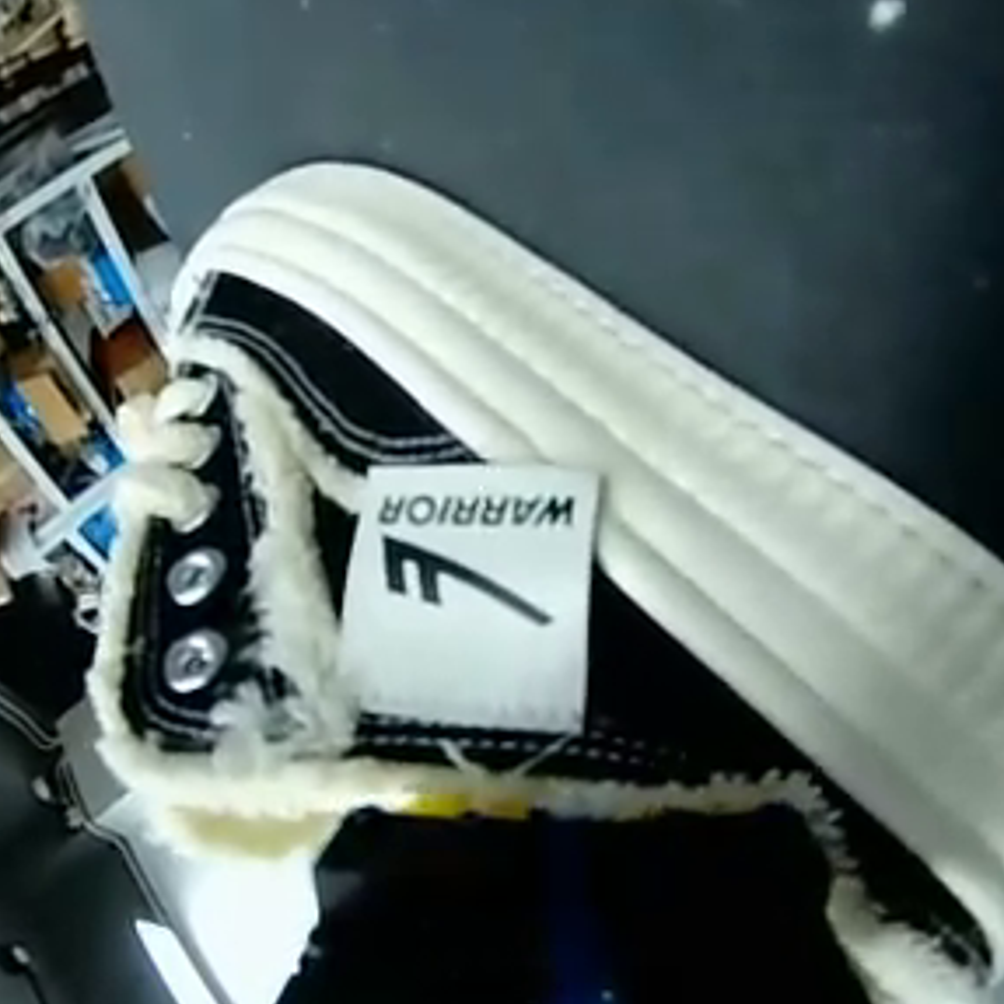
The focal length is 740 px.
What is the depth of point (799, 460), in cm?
9.9
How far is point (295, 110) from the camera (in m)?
0.17
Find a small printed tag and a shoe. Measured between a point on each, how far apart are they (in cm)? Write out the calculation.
Small printed tag: pixel (470, 557), depth ≈ 9.6 cm
Shoe: pixel (813, 648), depth ≈ 8.3 cm
Offset across the image ≈ 4.4 cm
Depth offset = 9.6 − 8.3 = 1.3 cm
Straight-line distance = √(offset across the image² + depth offset²) = √(4.4² + 1.3²) = 4.6 cm
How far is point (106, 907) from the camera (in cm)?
282.4
